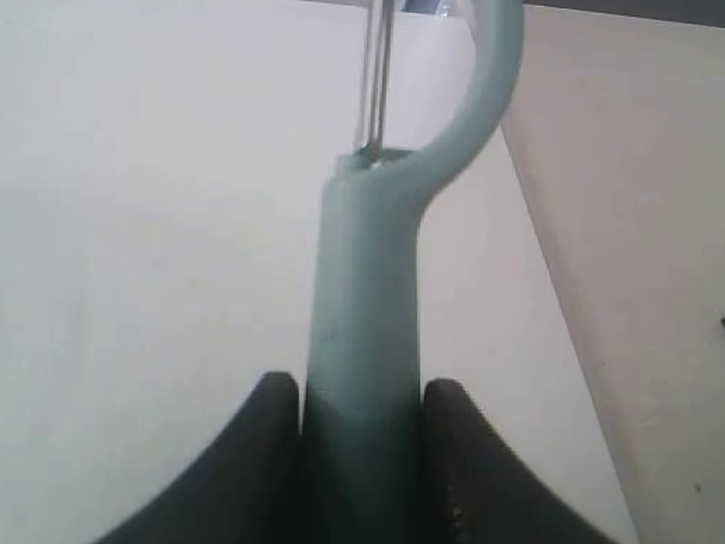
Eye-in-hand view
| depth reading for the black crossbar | not in this picture |
